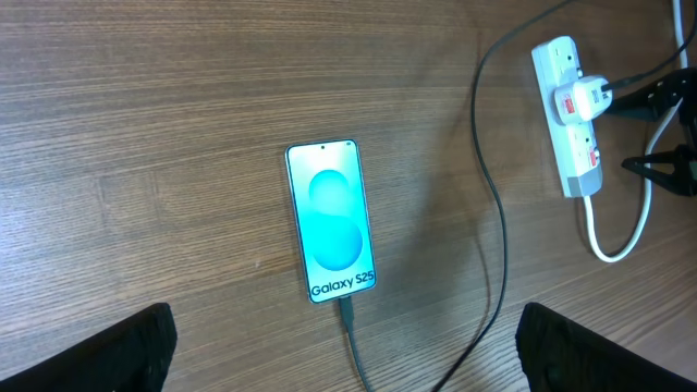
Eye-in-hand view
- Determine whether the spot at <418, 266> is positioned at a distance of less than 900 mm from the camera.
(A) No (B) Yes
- (B) Yes
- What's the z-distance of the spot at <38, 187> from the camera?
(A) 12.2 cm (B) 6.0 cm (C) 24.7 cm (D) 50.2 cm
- (C) 24.7 cm
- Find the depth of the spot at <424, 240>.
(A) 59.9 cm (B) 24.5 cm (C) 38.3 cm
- (C) 38.3 cm
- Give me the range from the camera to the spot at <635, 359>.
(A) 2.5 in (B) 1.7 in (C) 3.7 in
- (A) 2.5 in
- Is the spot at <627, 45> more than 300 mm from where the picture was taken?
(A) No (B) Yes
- (B) Yes
